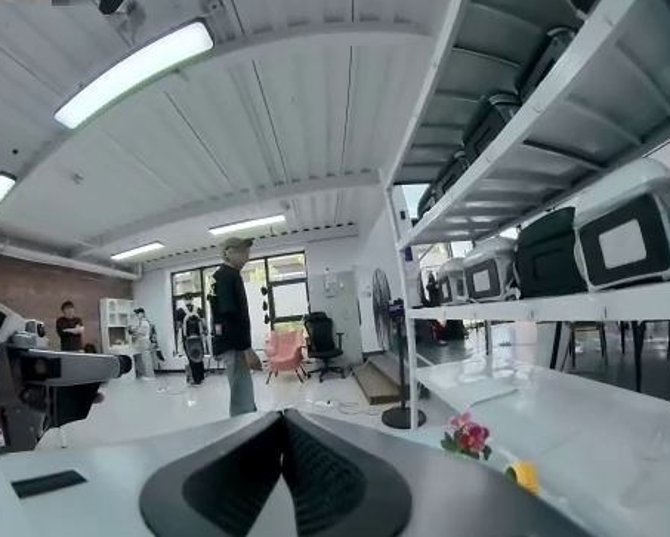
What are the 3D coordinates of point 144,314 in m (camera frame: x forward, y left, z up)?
(3.692, 4.146, -0.909)

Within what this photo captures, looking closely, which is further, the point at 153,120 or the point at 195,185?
the point at 195,185

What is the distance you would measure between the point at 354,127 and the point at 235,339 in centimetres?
241.8

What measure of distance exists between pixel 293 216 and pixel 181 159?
2.307m

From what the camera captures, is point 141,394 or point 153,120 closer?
point 153,120

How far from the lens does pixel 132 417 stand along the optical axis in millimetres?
1630

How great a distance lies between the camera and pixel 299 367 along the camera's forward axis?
12.313 ft

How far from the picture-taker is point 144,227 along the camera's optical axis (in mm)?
2802

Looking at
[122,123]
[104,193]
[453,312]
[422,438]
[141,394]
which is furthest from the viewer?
[141,394]

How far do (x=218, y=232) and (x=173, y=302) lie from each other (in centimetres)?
220.1

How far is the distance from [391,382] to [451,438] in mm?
2527

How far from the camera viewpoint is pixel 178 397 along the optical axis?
8.148ft

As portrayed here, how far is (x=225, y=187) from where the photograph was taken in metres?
2.820

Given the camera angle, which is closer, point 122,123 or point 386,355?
point 122,123

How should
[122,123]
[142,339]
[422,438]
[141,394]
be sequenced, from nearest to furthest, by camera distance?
[422,438] < [122,123] < [141,394] < [142,339]

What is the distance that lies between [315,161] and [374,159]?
2.569ft

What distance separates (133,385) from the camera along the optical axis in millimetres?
2812

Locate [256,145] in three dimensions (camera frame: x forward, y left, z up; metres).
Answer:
(2.269, 0.812, 1.397)

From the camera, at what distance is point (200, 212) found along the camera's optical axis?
2926mm

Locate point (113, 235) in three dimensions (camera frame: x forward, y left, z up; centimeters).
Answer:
(272.5, 377.5, 73.0)

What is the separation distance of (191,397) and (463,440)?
3554 millimetres

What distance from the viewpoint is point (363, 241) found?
15.528 ft

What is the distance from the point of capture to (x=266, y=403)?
2.448 meters
